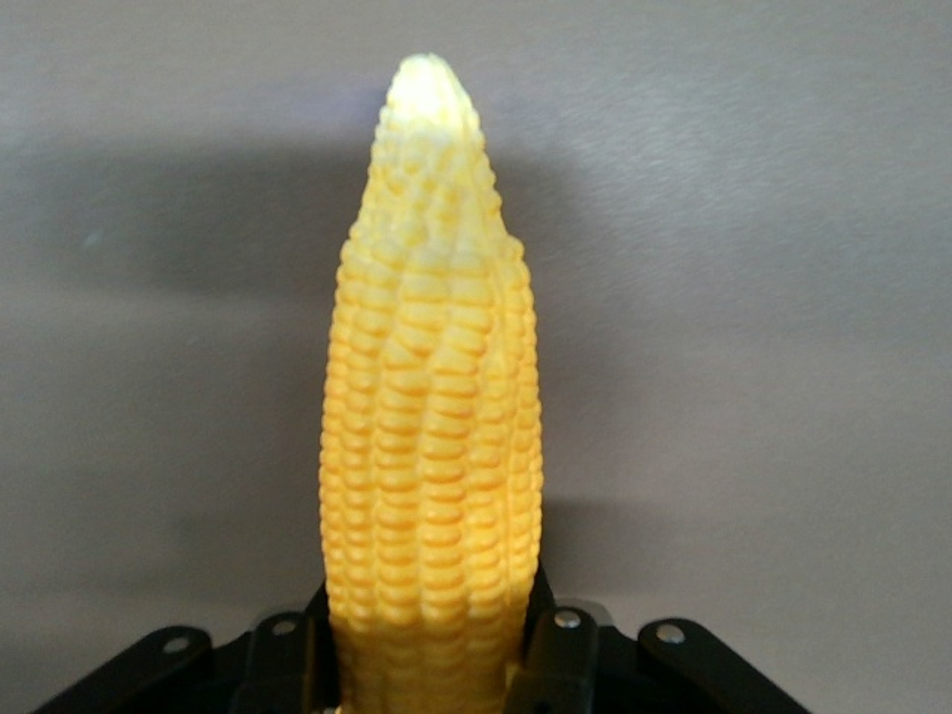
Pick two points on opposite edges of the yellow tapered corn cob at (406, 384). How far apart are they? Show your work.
Real size ~ 3.9 cm
Endpoints: (326, 384), (536, 384)
Size in pixels = 536 - 326 = 210 px
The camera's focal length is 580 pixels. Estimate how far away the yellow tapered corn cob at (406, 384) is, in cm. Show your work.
Distance from the camera = focal length * real size / size in pixels = 580 * 3.9 / 210 = 10.8 cm
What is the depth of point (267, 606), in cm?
15.8
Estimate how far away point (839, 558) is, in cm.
15.3
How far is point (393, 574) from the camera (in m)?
0.106
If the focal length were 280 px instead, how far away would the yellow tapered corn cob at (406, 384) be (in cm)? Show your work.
Distance from the camera = focal length * real size / size in pixels = 280 * 3.9 / 210 = 5.2 cm
